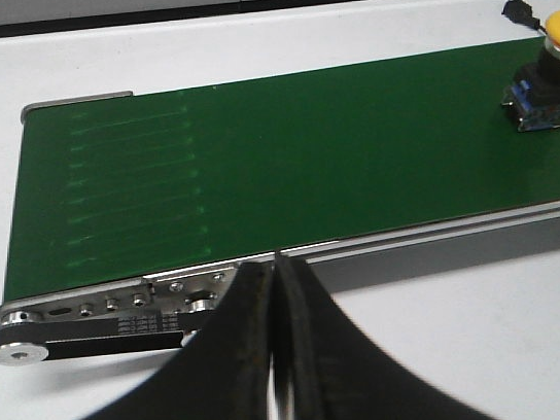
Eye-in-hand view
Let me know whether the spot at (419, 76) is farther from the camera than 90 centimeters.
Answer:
nope
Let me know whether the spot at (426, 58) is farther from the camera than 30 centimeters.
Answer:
yep
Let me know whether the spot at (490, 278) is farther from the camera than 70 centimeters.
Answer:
nope
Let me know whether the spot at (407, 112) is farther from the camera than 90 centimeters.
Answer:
nope
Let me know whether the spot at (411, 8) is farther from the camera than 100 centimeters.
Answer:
nope
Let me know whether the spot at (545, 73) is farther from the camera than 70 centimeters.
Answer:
nope
